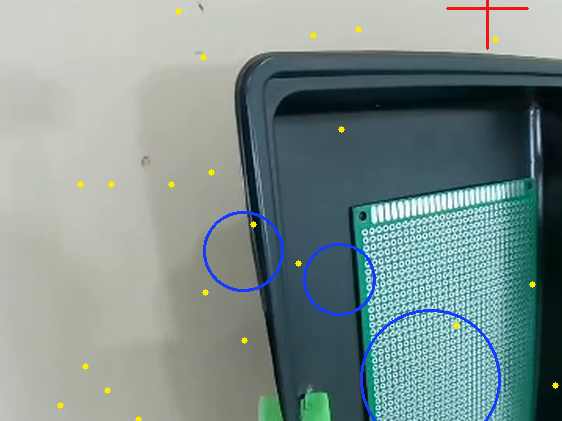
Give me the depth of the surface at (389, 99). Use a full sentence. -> In this image, the depth of the surface at (389, 99) is roughly 14.9cm.
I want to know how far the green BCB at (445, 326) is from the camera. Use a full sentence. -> Relative to the camera, the green BCB at (445, 326) sits at a depth of 17.4cm.
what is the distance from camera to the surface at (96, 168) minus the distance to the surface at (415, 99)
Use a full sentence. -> In this image, the surface at (96, 168) is behind the surface at (415, 99) by roughly 2.4cm.
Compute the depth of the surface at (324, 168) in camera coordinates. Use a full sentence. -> The camera is separated from the surface at (324, 168) by 15.4cm.
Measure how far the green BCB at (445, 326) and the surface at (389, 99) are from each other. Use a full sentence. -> Taking depth into account, the green BCB at (445, 326) and the surface at (389, 99) are 7.6cm apart.
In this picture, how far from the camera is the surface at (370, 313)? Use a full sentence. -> The estimated depth of the surface at (370, 313) from the camera is 16.4cm.
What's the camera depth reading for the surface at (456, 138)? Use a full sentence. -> The surface at (456, 138) lies at roughly 16.8cm from the camera.
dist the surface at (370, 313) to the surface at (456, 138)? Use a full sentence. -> A string stretched from the surface at (370, 313) to the surface at (456, 138) would measure 6.0cm.
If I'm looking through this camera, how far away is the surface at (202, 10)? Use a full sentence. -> The depth of the surface at (202, 10) is 18.2cm.
